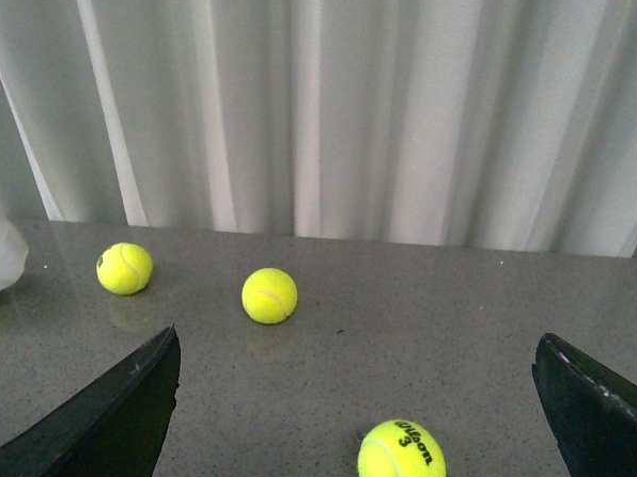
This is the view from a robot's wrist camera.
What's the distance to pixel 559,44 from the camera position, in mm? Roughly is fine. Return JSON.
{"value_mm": 563}
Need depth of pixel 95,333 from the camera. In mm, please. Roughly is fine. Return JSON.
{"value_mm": 505}
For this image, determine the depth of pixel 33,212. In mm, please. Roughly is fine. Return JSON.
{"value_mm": 758}
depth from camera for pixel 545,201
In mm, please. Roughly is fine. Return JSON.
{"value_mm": 662}
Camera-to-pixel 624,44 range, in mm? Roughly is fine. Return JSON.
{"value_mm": 567}
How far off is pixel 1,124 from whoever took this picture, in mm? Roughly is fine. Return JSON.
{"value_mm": 670}
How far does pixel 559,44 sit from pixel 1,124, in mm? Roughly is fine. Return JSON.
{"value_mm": 832}
